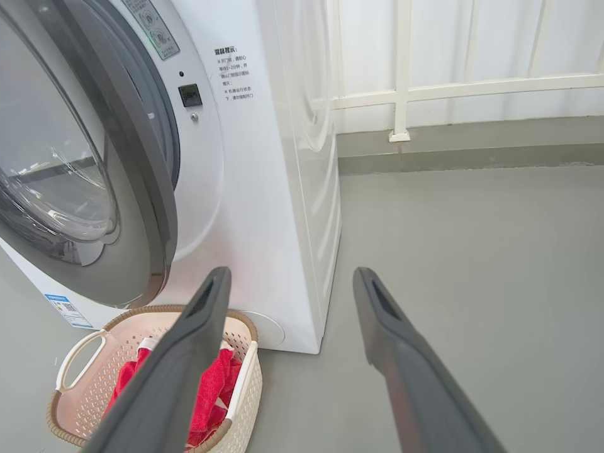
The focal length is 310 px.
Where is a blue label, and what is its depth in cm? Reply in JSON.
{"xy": [68, 309], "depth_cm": 66.8}
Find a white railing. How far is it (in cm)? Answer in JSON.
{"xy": [402, 87], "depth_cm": 100.2}
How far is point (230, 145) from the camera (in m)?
0.343
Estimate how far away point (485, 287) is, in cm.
59.2
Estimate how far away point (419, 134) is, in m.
1.096
